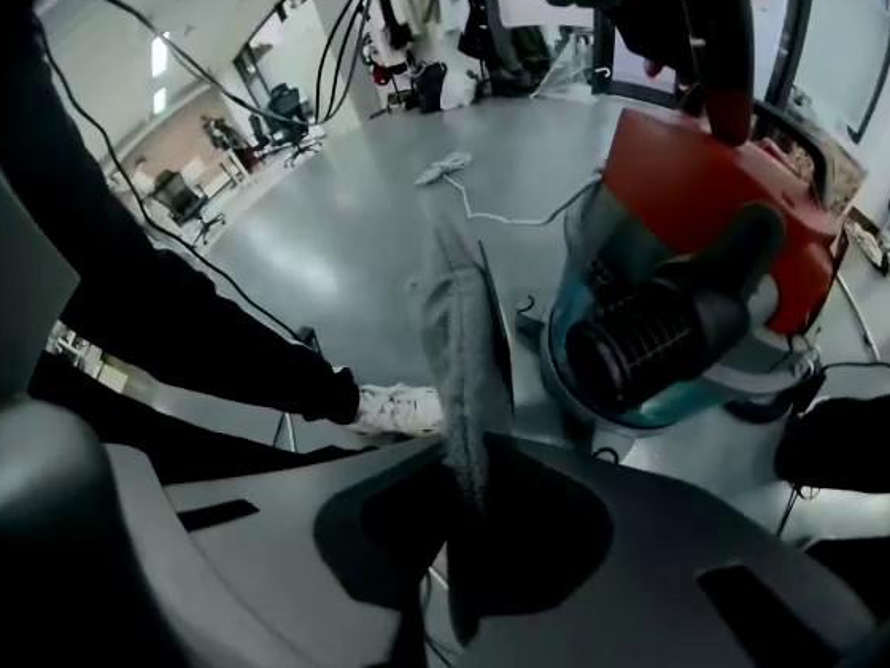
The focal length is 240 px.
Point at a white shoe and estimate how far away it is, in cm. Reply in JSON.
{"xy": [394, 409], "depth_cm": 41.3}
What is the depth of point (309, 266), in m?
0.835
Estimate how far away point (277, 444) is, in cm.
48.0
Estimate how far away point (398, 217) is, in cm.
88.1
